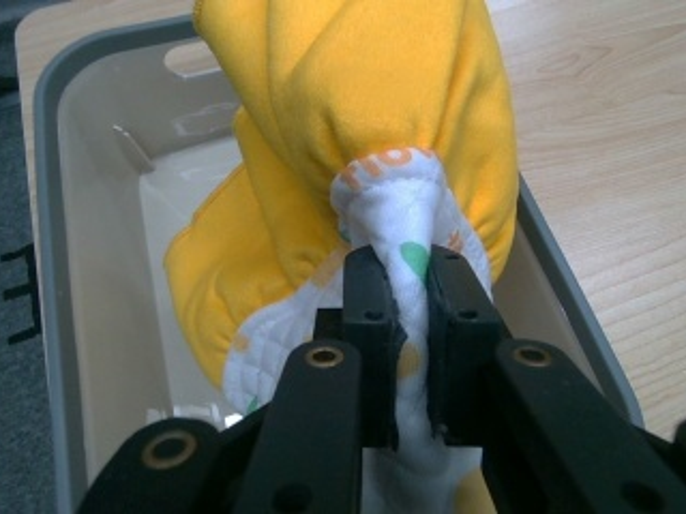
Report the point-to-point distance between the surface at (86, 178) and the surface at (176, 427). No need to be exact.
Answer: 21 centimeters
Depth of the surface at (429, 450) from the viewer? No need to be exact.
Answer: 9 centimeters
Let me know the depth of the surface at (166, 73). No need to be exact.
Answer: 26 centimeters
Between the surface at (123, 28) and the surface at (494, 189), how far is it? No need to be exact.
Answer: 21 centimeters
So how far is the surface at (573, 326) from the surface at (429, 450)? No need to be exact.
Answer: 12 centimeters
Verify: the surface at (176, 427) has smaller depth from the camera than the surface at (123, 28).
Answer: yes
